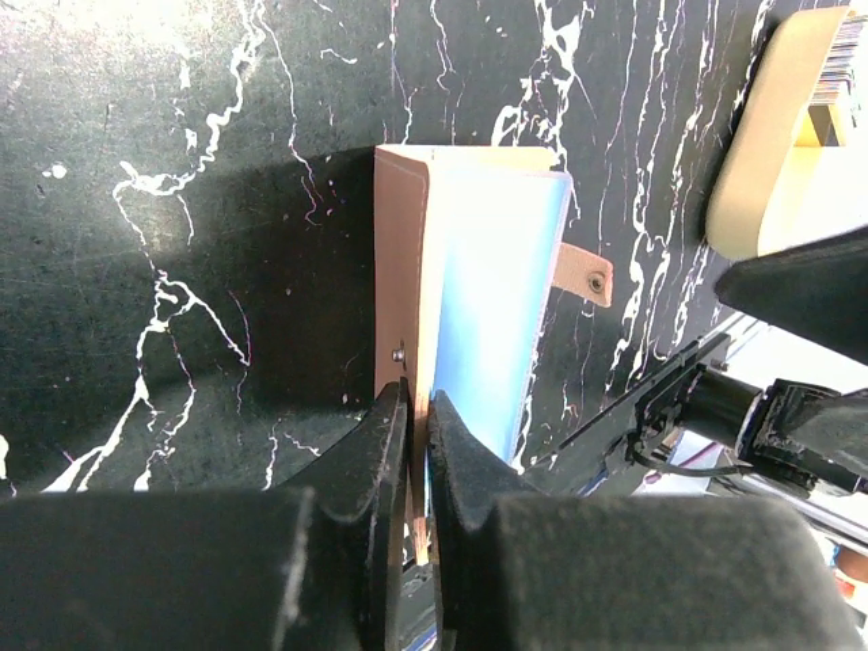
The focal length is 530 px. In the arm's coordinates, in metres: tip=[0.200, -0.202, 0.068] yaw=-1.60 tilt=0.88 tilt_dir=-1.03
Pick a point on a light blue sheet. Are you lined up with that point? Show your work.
Light blue sheet: pixel (502, 247)
Spot straight below the gripper: (307, 337)
Error right in the picture ~ 0.029 m
Error up in the picture ~ 0.038 m
Picture right, in the arm's axes = (cos(yaw), sin(yaw)) = (cos(-1.60), sin(-1.60)) = (-0.029, -1.000)
Picture up, in the arm's axes = (-sin(yaw), cos(yaw)) = (1.000, -0.029)
Move = error right * picture right + error up * picture up = 0.029 * (-0.029, -1.000) + 0.038 * (1.000, -0.029) = (0.037, -0.030) m
Target = tip + move = (0.200, -0.202) + (0.037, -0.030) = (0.237, -0.232) m
Distance to move = sqrt(0.037**2 + (-0.030)**2) = 0.048 m
Lined up (within 0.02 m)? 0.048 >= 0.02, so no
